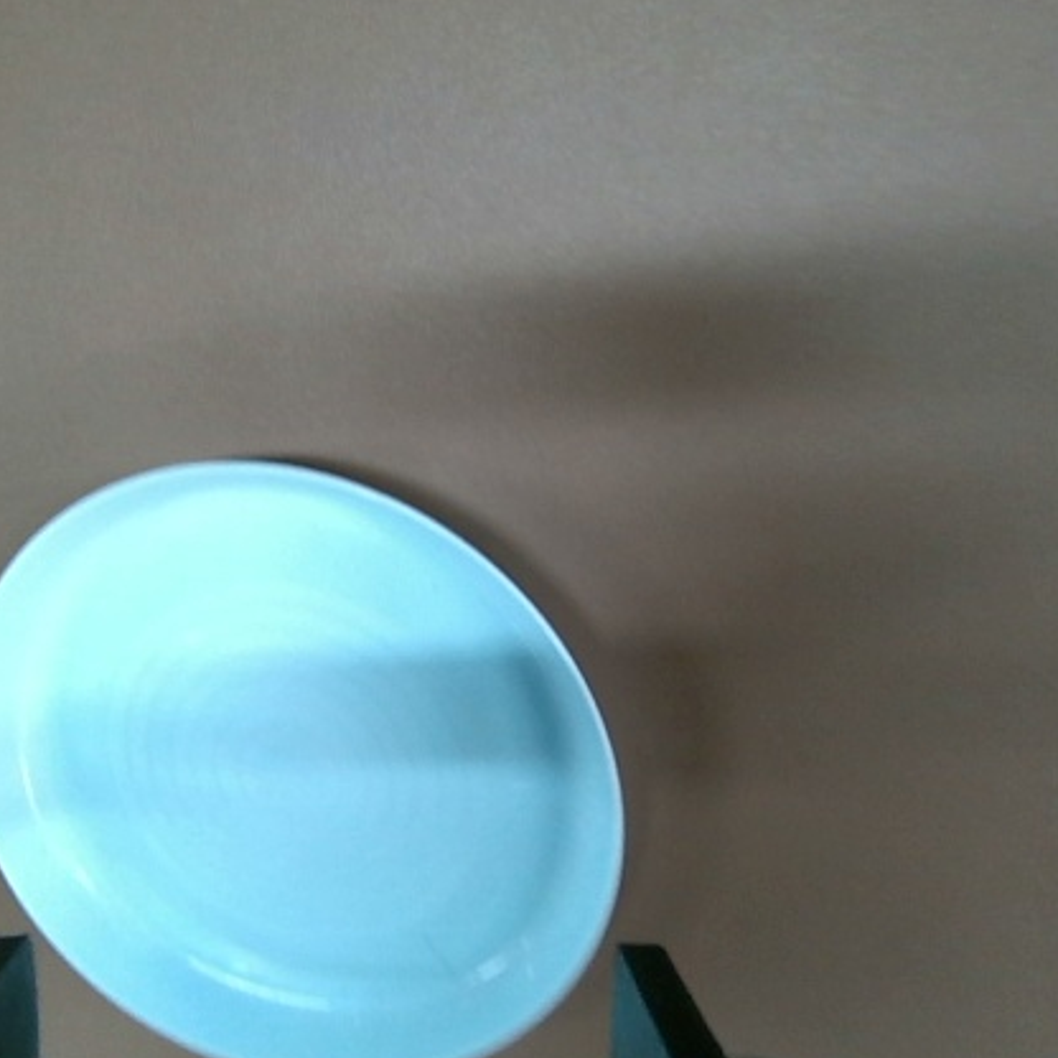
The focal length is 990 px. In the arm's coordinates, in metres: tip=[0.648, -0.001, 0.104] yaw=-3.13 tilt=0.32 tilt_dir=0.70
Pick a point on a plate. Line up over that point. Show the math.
Plate: at (291, 810)
Going straight down, the gripper lands at: (450, 717)
Offset right in the picture ≈ -0.046 m
Offset up in the picture ≈ -0.034 m
Picture right, in the arm's axes = (cos(yaw), sin(yaw)) = (cos(-3.13), sin(-3.13)) = (-1.000, -0.012)
Picture up, in the arm's axes = (-sin(yaw), cos(yaw)) = (0.012, -1.000)
Move = offset right × picture right + offset up × picture up = -0.046 × (-1.000, -0.012) + (-0.034) × (0.012, -1.000) = (0.046, 0.035) m
Goal = tip + move = (0.648, -0.001) + (0.046, 0.035) = (0.694, 0.034) m
Distance to move = √(0.046² + 0.035²) = 0.058 m
Lined up to begin with (within 0.02 m)? 0.058 ≥ 0.02, so no
